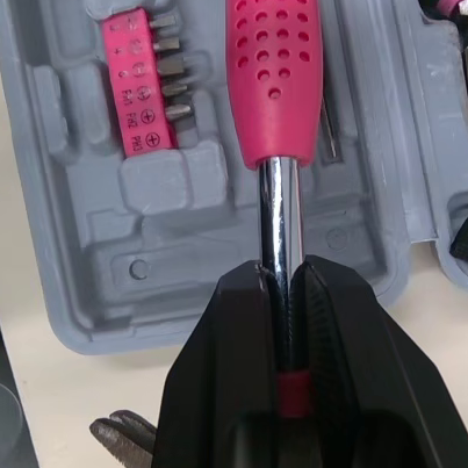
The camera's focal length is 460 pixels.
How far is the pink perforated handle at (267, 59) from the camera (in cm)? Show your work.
Real size ≈ 2.1 cm
Endpoints: (227, 59), (322, 59)
Size in the image = 322 - 227 = 95 px
Distance = focal length × real size / size in the image = 460 × 2.1 / 95 = 10.2 cm
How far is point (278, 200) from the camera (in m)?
0.096
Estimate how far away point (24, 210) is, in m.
0.170
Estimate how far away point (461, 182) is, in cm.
14.0
